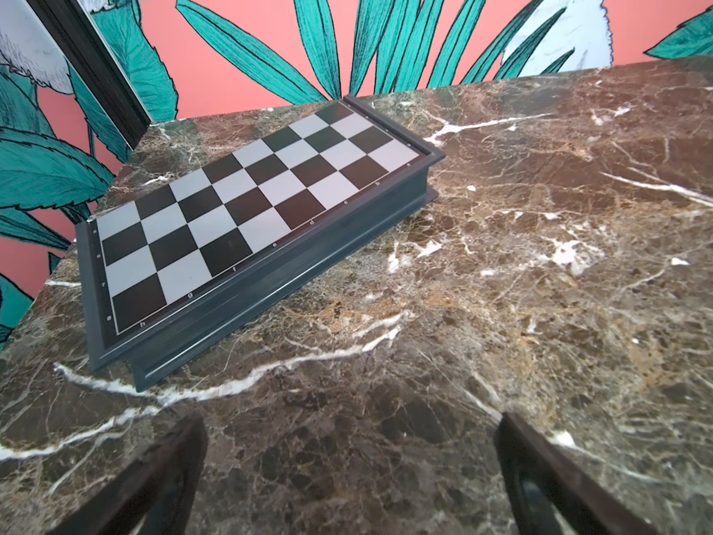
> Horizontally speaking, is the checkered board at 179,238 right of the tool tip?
no
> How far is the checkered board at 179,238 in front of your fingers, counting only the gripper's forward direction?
approximately 5.2 inches
